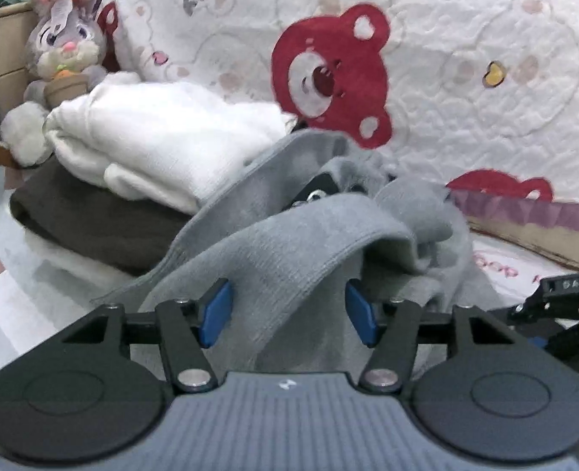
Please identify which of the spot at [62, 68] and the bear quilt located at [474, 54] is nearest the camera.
bear quilt located at [474, 54]
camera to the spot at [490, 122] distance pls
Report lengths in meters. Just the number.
0.379
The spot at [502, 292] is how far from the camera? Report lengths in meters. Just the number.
0.354
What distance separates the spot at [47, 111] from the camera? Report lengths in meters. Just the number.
0.410
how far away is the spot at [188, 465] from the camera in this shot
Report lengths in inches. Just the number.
1.6
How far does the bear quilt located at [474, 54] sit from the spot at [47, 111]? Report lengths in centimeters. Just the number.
68.5
